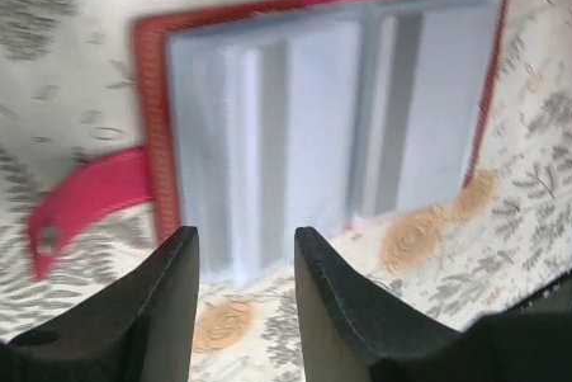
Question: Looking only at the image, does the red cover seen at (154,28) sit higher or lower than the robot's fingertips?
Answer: Higher.

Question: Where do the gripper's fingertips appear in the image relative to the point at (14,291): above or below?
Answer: Above.

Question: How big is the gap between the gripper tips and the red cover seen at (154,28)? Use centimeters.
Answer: 7 centimetres.

